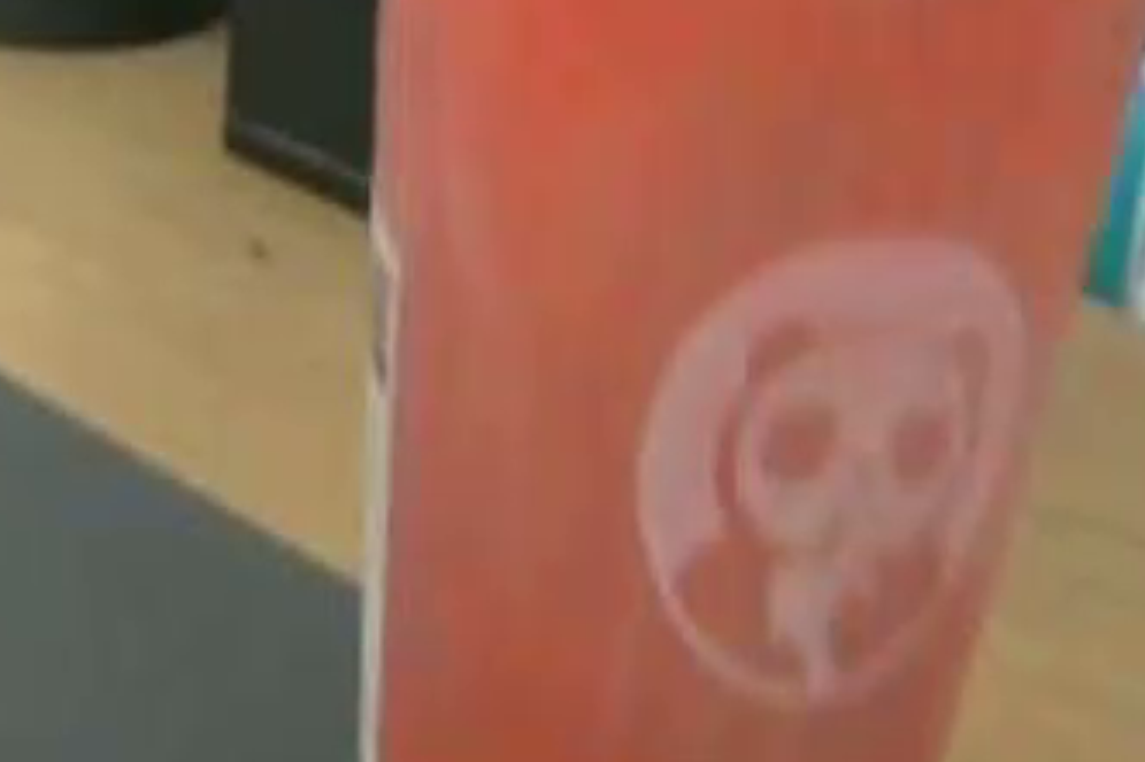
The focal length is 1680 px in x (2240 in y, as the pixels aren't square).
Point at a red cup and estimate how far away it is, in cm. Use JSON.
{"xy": [753, 77], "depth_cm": 13.4}
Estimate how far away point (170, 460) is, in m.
0.39
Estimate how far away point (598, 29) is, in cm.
13.7
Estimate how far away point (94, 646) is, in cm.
32.7
